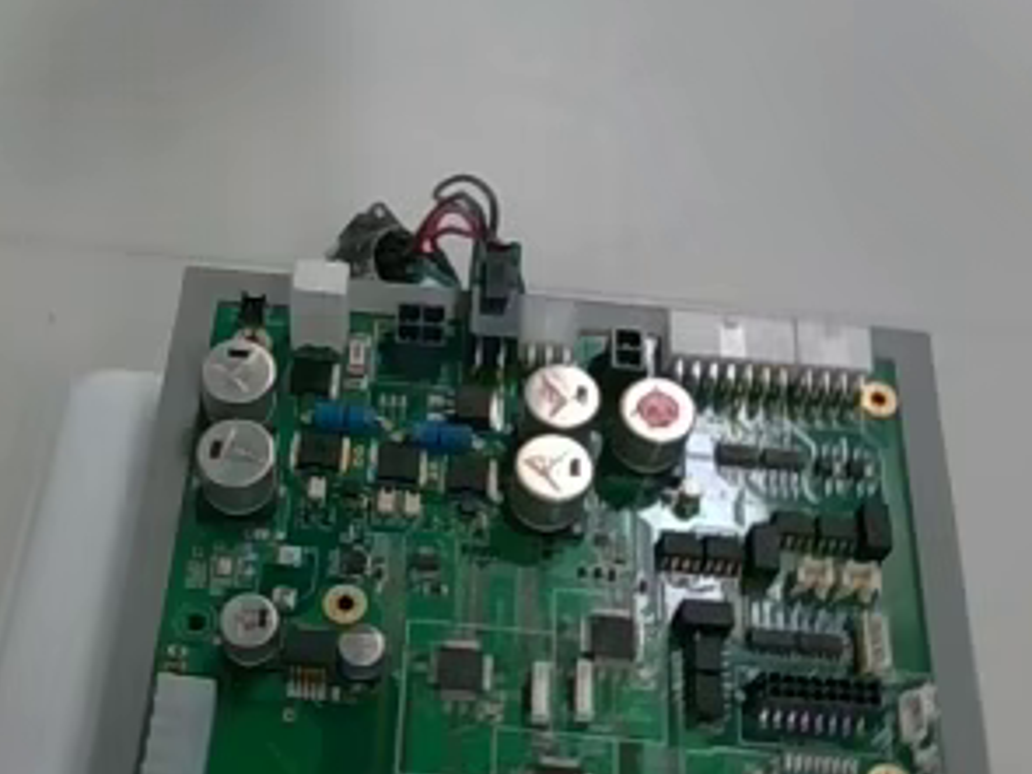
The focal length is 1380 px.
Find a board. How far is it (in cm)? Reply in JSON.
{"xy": [516, 705], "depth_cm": 29.8}
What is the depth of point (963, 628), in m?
0.31
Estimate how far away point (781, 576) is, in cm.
31.3
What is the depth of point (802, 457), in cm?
32.7
